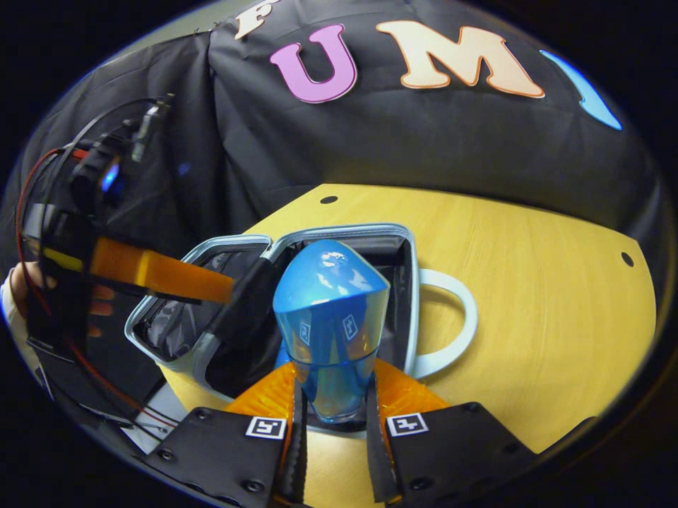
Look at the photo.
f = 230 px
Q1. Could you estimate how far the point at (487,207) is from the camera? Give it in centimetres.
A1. 47.6 cm.

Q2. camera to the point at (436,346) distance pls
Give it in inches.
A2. 9.4 in.

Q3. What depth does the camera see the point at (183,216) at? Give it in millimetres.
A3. 935 mm.

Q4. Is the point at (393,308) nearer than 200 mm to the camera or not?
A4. No.

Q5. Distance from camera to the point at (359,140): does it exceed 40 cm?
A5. Yes.

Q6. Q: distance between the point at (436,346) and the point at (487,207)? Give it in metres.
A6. 0.441 m.

